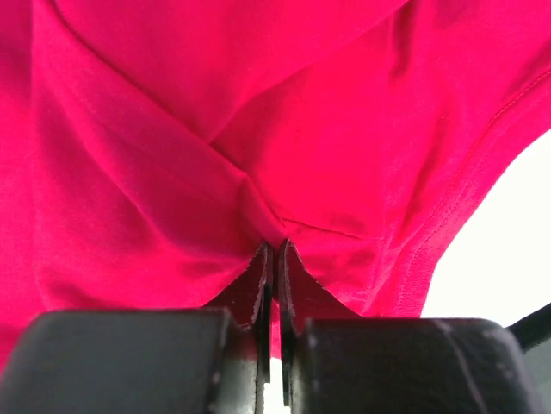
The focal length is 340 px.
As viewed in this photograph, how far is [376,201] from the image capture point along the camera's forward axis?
148 mm

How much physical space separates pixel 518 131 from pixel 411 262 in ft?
0.250

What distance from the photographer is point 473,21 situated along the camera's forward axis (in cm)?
12.5

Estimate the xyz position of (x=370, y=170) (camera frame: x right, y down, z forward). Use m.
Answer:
(0.038, -0.016, 0.143)

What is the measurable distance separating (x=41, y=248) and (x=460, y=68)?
181 millimetres

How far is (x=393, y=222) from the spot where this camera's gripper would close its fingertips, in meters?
0.056

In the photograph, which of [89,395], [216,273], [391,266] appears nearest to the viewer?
[89,395]

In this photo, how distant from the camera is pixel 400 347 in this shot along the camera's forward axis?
31 millimetres

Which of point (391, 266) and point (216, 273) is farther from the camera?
point (391, 266)

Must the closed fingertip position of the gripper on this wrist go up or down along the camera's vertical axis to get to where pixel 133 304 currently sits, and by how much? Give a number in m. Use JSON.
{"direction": "down", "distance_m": 0.024}

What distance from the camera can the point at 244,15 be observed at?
0.110 meters

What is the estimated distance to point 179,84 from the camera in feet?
0.384

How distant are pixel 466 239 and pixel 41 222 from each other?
0.191m

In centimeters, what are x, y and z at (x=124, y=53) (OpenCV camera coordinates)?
(-5.2, -5.1, 11.1)

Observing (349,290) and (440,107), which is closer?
(440,107)

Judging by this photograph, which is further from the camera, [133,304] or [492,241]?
[492,241]

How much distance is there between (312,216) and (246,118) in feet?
0.160

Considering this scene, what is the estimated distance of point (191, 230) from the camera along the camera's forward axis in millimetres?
137

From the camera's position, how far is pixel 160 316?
0.111 feet

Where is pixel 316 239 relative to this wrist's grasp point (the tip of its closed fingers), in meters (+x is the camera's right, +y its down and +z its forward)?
(0.018, -0.005, 0.000)

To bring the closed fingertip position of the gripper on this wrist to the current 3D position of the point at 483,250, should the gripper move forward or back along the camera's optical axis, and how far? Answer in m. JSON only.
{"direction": "forward", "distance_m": 0.025}

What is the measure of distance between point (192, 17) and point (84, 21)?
3.3 centimetres

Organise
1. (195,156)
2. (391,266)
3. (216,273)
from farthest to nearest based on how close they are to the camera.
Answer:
(391,266), (216,273), (195,156)

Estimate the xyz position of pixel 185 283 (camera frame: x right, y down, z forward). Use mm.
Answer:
(-42, 33, 148)

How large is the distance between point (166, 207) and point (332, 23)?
0.090 m

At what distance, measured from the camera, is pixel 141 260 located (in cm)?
13.8

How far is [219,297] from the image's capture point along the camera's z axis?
3.43 inches
